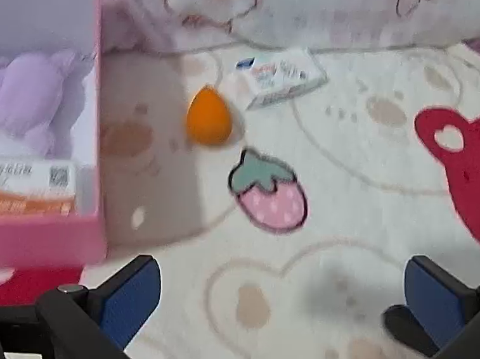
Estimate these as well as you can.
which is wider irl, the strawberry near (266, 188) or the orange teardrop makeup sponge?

the strawberry

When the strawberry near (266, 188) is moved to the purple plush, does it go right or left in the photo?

left

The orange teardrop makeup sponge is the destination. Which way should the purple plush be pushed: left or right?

right

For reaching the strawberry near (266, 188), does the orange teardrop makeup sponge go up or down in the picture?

down

